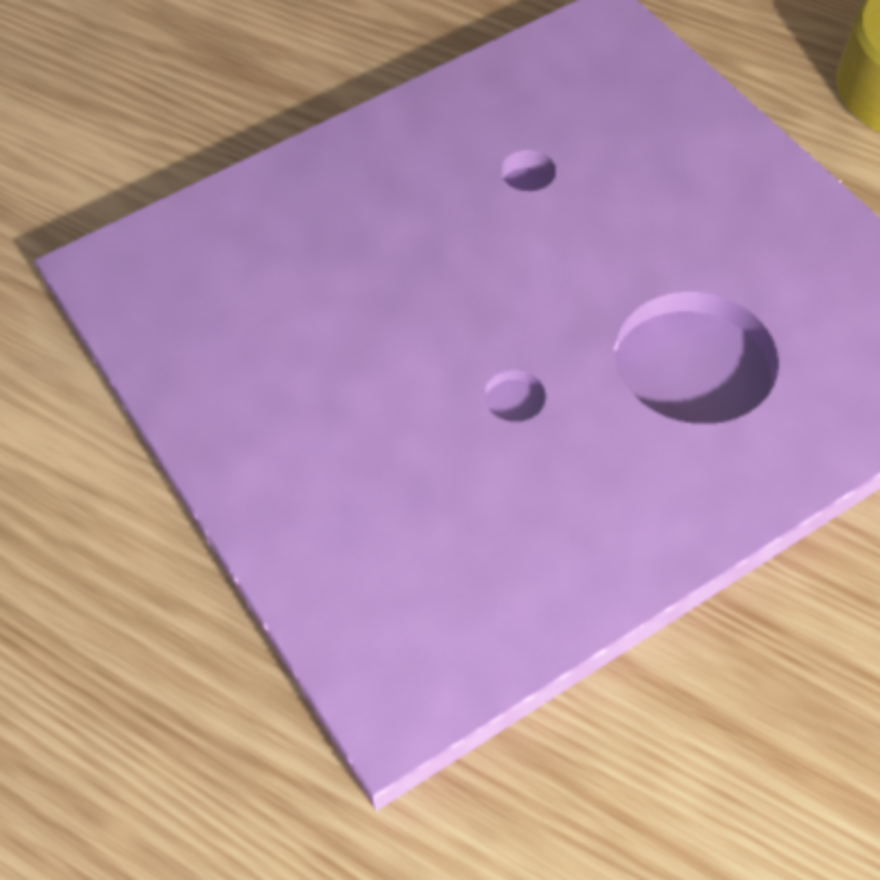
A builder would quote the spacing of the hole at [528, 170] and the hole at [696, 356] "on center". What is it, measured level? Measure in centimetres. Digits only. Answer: 6.7
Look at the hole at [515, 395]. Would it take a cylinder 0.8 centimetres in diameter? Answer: yes
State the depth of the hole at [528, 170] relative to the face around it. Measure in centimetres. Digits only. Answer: 0.6
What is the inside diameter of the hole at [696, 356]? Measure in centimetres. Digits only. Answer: 3.6
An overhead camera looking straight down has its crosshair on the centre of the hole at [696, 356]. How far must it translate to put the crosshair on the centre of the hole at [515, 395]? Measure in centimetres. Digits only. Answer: 4.2
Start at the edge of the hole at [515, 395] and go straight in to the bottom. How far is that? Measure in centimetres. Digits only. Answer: 0.4
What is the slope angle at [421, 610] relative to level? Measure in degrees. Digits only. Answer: 0
